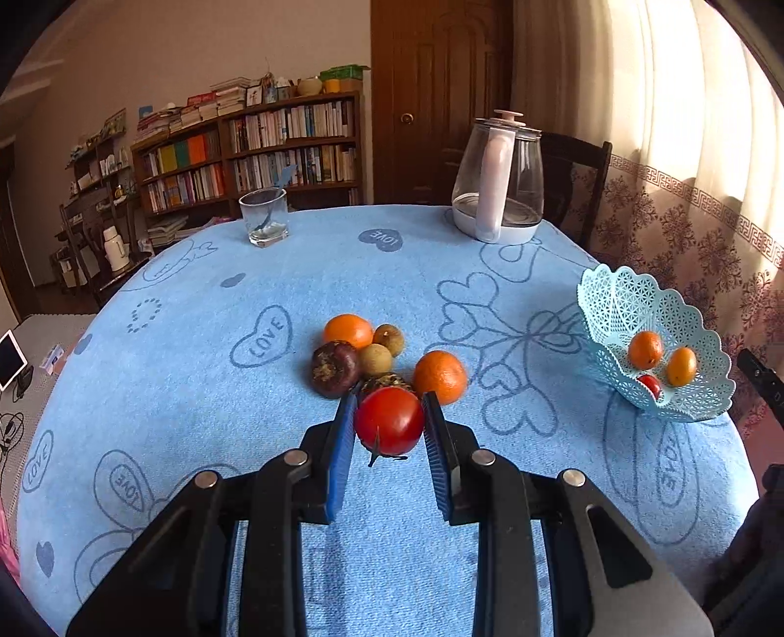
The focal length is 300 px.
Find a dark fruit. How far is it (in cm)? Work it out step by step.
Location: (336, 361)
Edge pixels: (335, 340), (335, 397)
Size in the image = 397 - 340 = 57 px
True size ≈ 4.2 cm
Distance = focal length × true size / size in the image = 300 × 4.2 / 57 = 22.1 cm
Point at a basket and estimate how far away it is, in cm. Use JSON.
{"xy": [622, 304], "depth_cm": 28.1}
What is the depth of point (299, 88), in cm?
119.6
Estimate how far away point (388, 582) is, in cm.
11.9
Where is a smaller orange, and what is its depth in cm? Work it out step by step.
Location: (352, 328)
Edge pixels: (326, 325), (373, 336)
Size in the image = √((373 - 326)² + (336 - 325)²) = 48 px
True size ≈ 4.0 cm
Distance = focal length × true size / size in the image = 300 × 4.0 / 48 = 25.0 cm
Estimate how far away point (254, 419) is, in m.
0.202
